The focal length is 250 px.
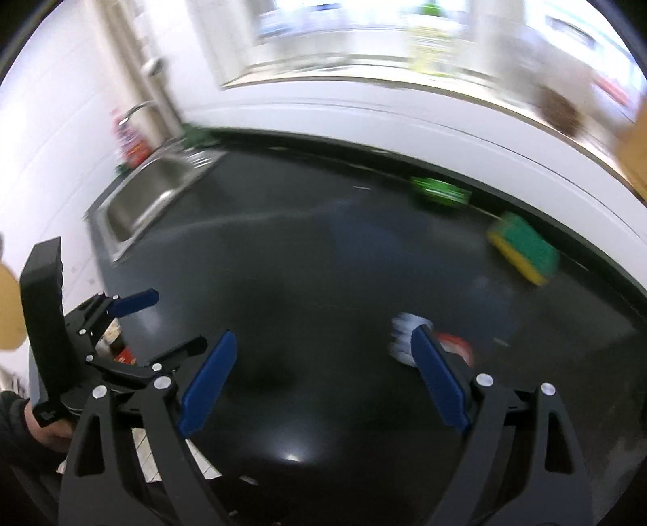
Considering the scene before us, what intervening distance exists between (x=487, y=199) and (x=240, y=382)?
0.427m

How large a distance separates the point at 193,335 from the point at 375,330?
245 millimetres

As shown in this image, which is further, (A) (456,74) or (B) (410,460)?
(A) (456,74)

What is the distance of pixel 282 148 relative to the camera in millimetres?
512

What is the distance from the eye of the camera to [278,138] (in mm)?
495

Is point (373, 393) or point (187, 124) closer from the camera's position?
point (373, 393)

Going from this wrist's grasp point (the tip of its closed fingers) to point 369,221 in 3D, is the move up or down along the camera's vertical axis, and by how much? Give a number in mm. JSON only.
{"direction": "up", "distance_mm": 104}

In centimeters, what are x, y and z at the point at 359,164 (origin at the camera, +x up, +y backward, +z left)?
(19.0, -42.7, -6.3)

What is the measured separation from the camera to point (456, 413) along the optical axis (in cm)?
6.3

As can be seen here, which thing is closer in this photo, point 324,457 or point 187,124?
point 324,457

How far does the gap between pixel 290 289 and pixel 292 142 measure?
33.6cm

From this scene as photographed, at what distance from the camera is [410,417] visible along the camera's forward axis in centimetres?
20.9

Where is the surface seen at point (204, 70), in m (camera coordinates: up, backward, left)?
(0.496, -0.422, 0.305)

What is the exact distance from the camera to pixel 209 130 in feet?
2.012

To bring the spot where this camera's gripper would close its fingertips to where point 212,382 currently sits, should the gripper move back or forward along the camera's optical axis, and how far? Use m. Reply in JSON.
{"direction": "back", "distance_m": 0.045}

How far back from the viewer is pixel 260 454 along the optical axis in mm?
206

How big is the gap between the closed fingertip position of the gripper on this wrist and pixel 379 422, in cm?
15.4

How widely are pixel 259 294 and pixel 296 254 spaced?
3.03 inches

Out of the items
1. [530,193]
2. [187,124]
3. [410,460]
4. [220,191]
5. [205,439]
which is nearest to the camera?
[410,460]

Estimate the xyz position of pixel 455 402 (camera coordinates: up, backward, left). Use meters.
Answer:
(-0.045, -0.066, -0.044)

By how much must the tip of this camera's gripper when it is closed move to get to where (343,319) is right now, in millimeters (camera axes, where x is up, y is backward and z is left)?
(-24, -155, -20)

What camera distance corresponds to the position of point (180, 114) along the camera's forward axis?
24.87 inches

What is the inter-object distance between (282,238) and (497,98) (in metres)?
0.379

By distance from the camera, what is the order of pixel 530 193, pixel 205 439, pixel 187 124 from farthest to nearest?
pixel 187 124 > pixel 530 193 > pixel 205 439

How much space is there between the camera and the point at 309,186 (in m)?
0.425

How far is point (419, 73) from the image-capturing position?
0.877 feet

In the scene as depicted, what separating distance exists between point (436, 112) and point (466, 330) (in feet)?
0.960
